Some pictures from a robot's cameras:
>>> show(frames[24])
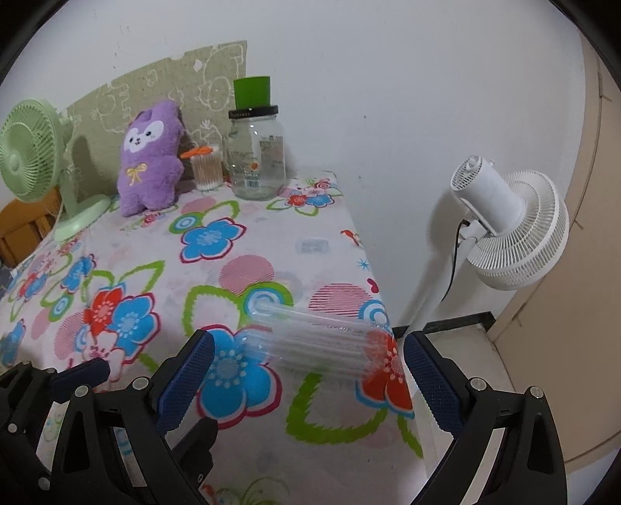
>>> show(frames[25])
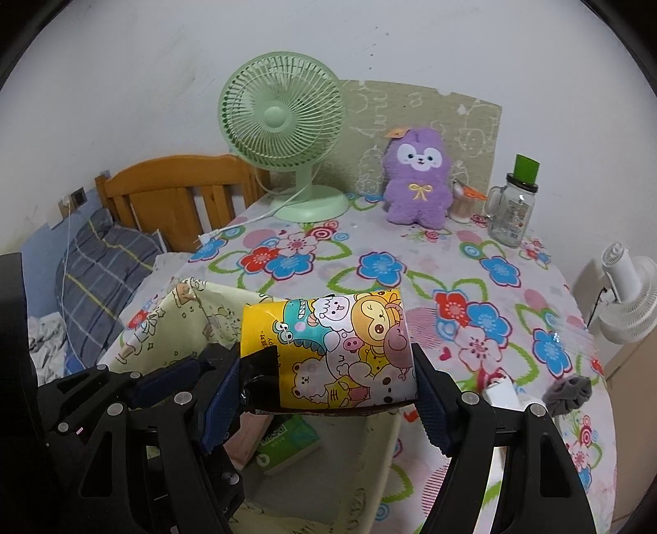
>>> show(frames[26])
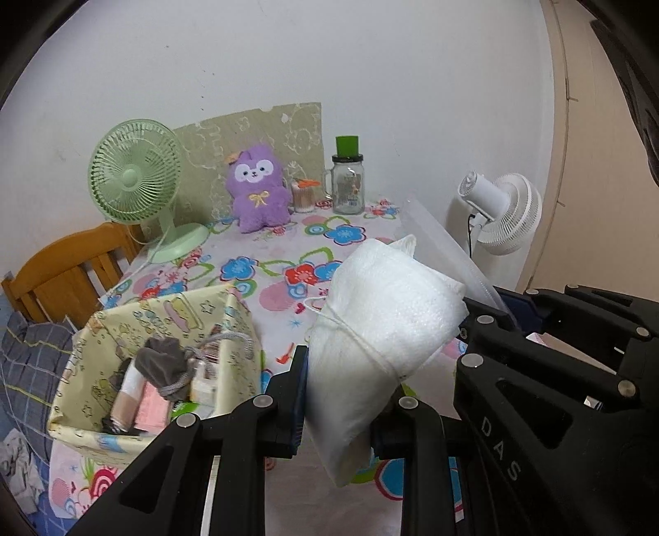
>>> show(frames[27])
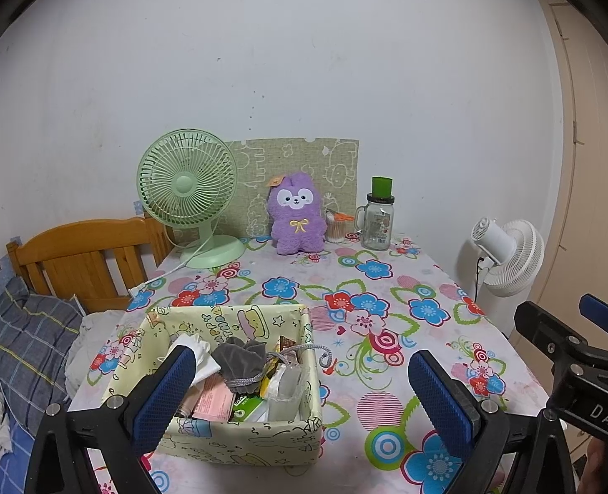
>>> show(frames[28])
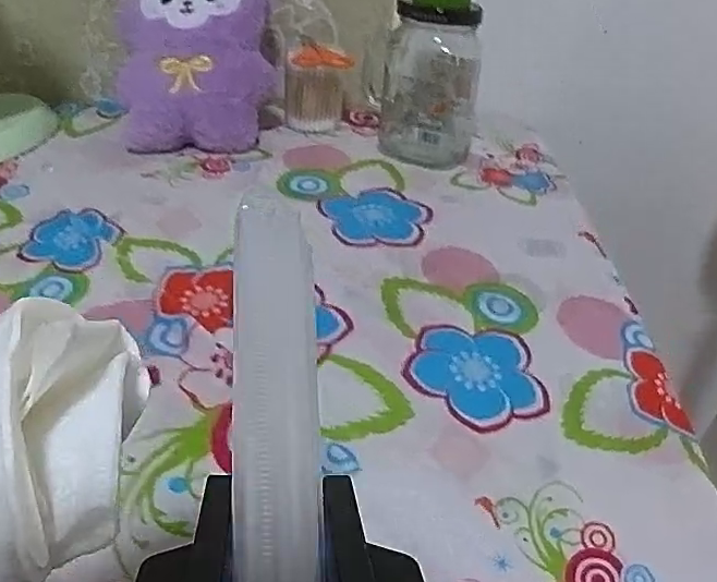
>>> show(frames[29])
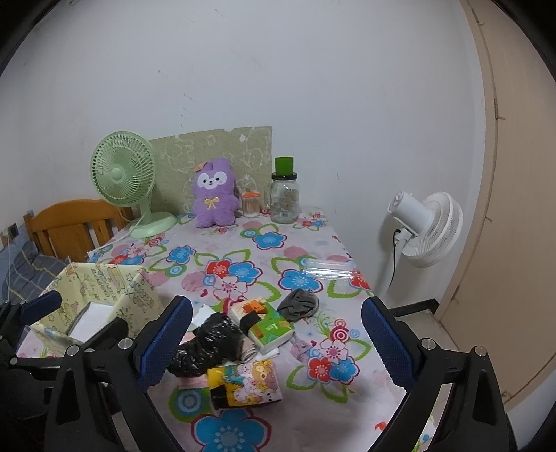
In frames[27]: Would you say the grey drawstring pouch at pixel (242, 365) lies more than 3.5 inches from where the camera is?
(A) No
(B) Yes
B
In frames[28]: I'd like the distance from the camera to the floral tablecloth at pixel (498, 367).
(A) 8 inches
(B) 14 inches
B
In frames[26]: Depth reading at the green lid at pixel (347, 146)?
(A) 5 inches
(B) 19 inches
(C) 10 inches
B
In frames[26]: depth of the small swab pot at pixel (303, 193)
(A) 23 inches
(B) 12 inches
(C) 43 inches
A
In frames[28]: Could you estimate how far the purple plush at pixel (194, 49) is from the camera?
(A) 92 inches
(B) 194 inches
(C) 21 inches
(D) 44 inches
C
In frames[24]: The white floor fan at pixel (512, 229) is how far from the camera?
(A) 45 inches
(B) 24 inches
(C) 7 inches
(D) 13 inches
D
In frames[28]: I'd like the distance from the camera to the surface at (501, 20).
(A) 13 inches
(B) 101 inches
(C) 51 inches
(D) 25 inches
D
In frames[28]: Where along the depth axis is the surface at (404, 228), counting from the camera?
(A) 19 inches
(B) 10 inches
A
